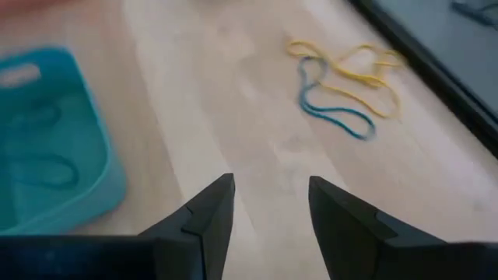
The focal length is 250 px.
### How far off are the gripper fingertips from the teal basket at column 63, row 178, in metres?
Approx. 0.209 metres

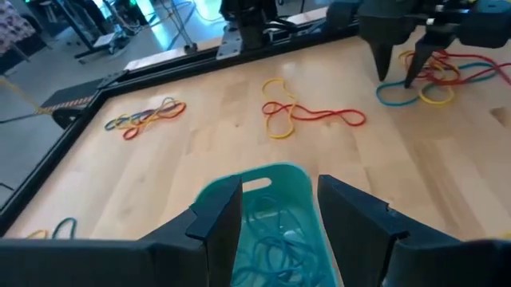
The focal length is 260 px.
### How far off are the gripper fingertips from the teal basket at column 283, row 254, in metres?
Approx. 0.142 metres

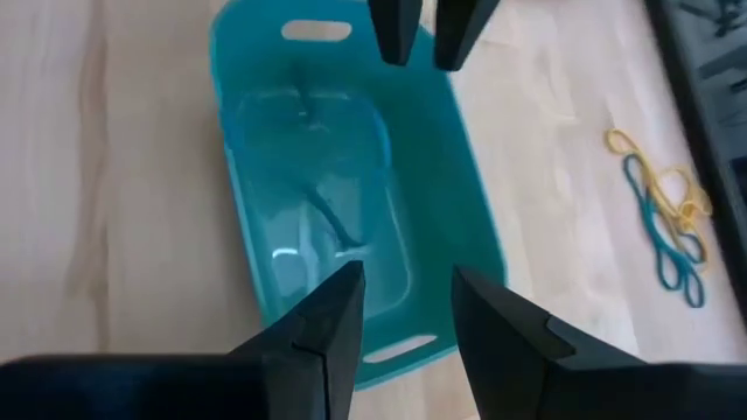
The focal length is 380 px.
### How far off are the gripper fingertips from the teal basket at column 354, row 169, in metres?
Approx. 0.113 metres

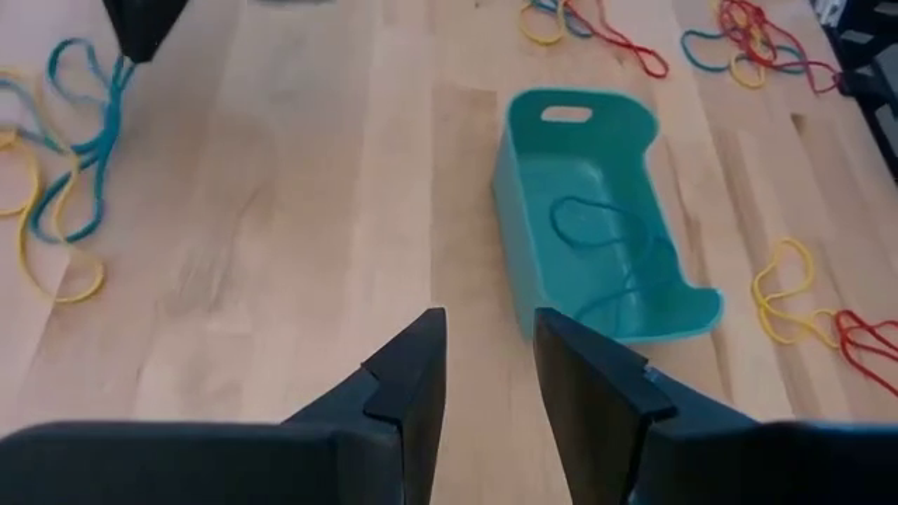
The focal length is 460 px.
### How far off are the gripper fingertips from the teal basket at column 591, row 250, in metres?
Approx. 0.208 metres

